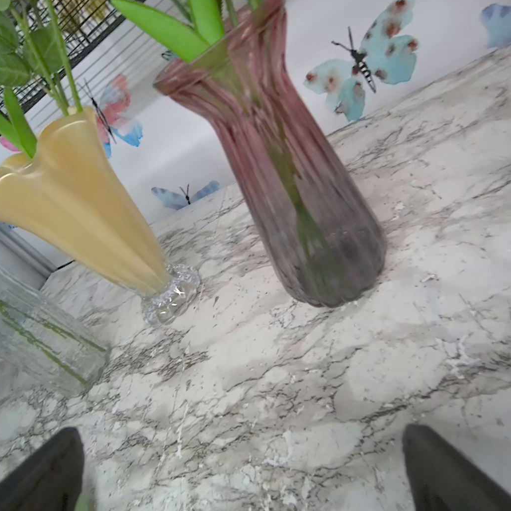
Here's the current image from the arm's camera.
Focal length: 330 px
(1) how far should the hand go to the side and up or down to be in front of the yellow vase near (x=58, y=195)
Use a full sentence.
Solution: In the wrist camera view, aligning the jaws with the yellow vase near (x=58, y=195) takes a move of 160 mm left and 3 mm up.
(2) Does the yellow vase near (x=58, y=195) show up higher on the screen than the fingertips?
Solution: Yes.
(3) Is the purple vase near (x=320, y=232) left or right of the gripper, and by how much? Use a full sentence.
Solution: Centering the tool tip on the purple vase near (x=320, y=232) calls for a sideways translation of 63 mm right.
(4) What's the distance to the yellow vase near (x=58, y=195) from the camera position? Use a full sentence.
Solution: The distance between the lens and the yellow vase near (x=58, y=195) is 297 mm.
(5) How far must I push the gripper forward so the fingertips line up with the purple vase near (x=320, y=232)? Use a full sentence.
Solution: To be level with the purple vase near (x=320, y=232), the gripper must still advance 173 mm.
